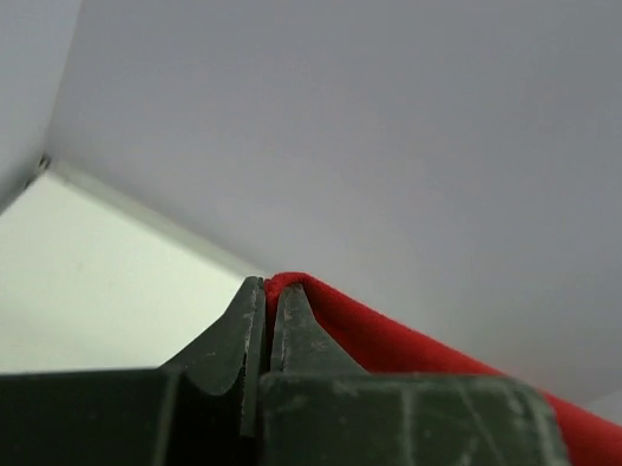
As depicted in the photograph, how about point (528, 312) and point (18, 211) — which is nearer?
point (18, 211)

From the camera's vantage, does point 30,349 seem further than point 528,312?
No

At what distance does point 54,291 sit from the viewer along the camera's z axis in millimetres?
611

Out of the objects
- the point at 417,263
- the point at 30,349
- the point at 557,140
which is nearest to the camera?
the point at 30,349

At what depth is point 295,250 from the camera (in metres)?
0.84

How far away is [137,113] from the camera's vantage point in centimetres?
70.4

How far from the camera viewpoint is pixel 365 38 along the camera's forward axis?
0.58 metres

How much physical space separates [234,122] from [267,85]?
81 mm

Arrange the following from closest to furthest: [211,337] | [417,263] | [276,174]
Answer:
[211,337]
[276,174]
[417,263]

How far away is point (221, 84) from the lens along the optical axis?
653mm

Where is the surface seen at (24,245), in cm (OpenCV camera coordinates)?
(-39.8, 1.8, 62.4)

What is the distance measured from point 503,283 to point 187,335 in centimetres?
54.3

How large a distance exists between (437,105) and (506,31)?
0.12m

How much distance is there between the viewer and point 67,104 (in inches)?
27.99

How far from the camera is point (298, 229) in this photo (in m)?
0.81

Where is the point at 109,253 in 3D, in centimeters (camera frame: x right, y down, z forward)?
(-30.8, 3.1, 69.3)

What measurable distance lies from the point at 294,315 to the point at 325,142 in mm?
598

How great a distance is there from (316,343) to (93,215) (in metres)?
0.72

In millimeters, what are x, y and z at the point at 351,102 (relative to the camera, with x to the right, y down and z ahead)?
(55, -180, 641)

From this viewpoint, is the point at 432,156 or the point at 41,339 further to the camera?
the point at 432,156

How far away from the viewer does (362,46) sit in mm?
588

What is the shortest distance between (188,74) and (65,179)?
272mm

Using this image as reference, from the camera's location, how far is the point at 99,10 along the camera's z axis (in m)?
0.61
